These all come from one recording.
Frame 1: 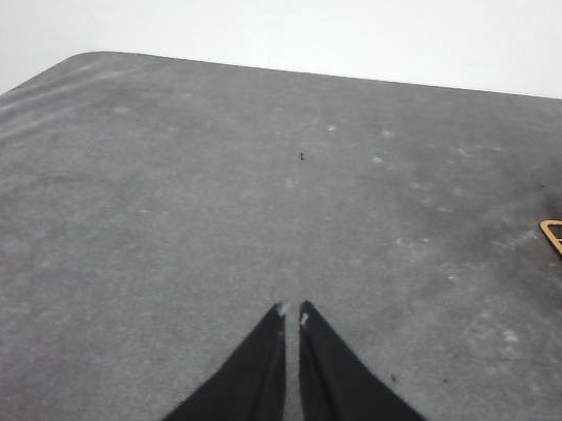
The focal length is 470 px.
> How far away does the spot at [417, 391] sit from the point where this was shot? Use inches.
9.9 inches
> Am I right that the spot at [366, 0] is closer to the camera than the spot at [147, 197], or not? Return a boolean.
false
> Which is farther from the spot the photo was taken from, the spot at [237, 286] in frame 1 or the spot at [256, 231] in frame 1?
the spot at [256, 231] in frame 1
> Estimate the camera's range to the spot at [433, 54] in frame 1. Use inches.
26.4 inches
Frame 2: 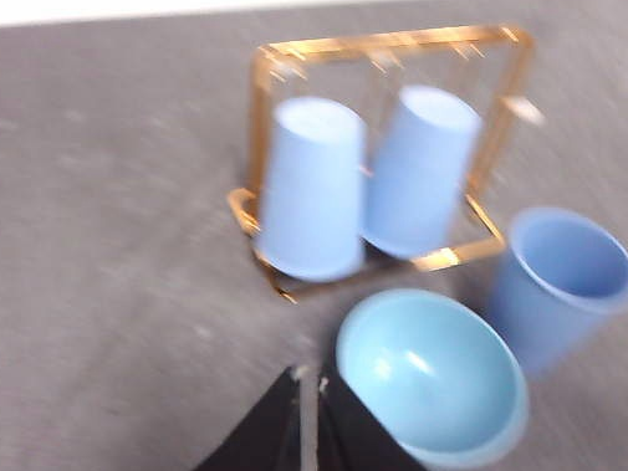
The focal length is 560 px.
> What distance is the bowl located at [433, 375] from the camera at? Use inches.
16.2 inches
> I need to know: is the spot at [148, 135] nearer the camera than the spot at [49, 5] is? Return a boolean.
true
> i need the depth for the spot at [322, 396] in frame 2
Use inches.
4.1 inches
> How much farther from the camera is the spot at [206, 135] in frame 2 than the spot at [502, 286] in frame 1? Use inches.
10.6 inches
